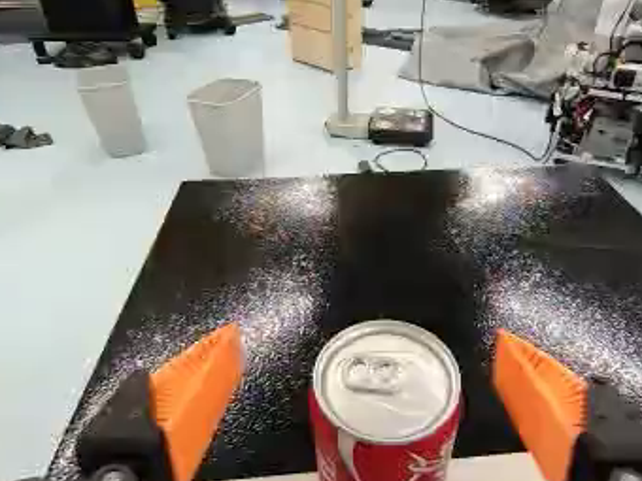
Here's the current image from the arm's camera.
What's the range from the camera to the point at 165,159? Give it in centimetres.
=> About 245.5 centimetres from the camera.
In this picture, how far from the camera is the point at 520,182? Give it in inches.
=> 19.1 inches from the camera.
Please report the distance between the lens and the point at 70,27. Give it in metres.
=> Estimated at 4.020 metres.
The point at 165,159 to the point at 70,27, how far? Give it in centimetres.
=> About 241.2 centimetres.
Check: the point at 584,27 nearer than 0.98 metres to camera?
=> no
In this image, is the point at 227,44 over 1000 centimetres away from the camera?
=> no
